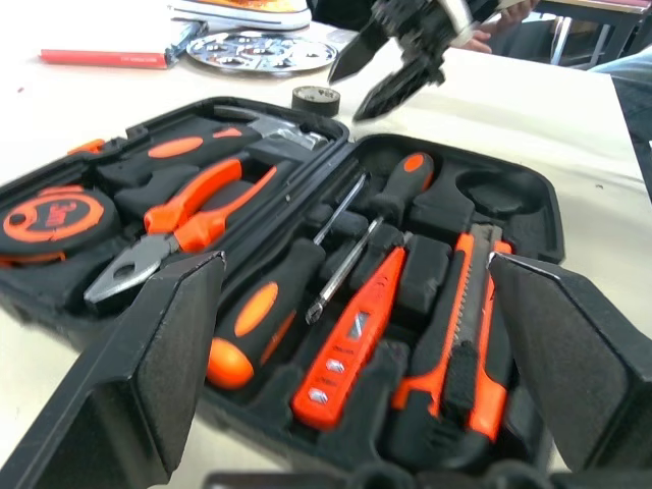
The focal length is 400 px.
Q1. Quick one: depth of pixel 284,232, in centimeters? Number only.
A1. 22.3

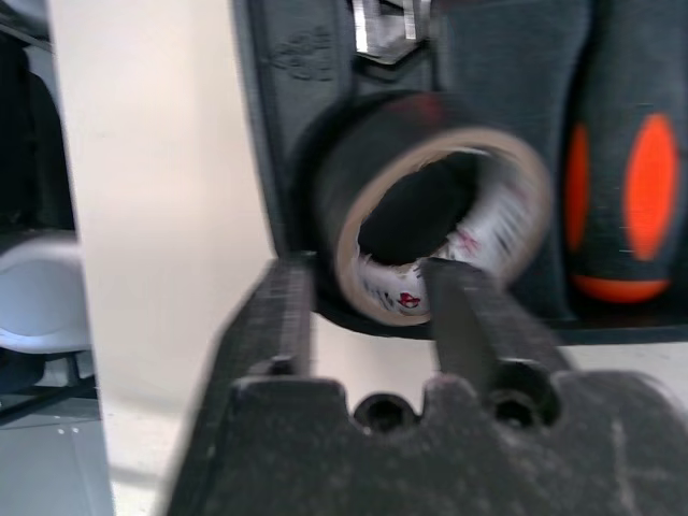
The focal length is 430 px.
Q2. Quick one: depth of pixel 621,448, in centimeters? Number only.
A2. 4.8

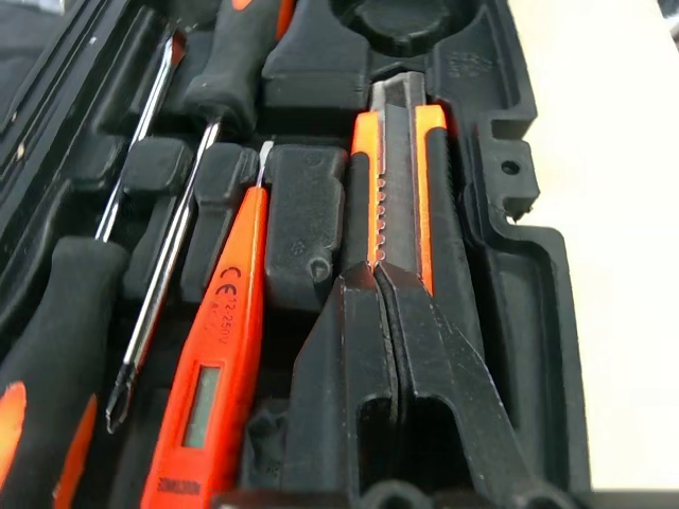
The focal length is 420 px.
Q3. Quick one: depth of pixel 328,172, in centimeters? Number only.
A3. 12.2

